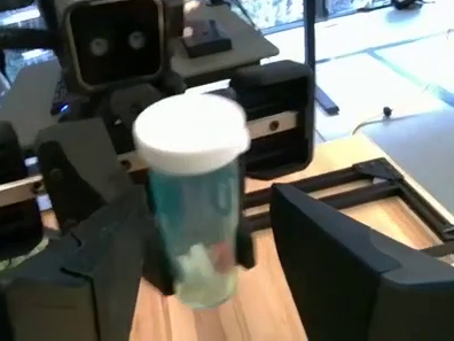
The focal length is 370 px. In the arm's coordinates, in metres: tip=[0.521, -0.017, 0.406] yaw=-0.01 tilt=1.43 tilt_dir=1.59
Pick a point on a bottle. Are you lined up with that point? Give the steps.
Bottle: at (193, 215)
Where the gripper would land if it went straight down: (215, 197)
Error right in the picture ≈ -0.006 m
Error up in the picture ≈ -0.018 m
Picture right, in the arm's axes = (cos(yaw), sin(yaw)) = (cos(-0.01), sin(-0.01)) = (1.000, -0.010)
Picture up, in the arm's axes = (-sin(yaw), cos(yaw)) = (0.010, 1.000)
Move = error right * picture right + error up * picture up = -0.006 * (1.000, -0.010) + (-0.018) * (0.010, 1.000) = (-0.006, -0.018) m
New position = tip + move = (0.521, -0.017) + (-0.006, -0.018) = (0.515, -0.035) m
Length of the move = sqrt((-0.006)^2 + (-0.018)^2) = 0.019 m
Lined up (within 0.02 m)? 0.019 < 0.02, so yes
